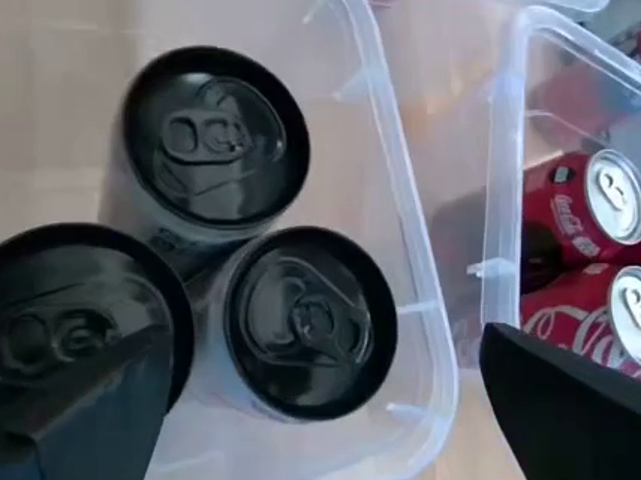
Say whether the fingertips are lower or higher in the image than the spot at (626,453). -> Higher.
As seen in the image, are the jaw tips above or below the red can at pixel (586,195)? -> Below.
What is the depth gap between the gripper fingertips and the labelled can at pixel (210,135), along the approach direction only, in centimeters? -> ~4.6 centimeters.
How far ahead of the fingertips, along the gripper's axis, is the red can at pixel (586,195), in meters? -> ~0.159 meters.
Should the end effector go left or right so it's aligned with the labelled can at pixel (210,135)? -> Left.
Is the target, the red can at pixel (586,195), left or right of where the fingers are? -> Right.
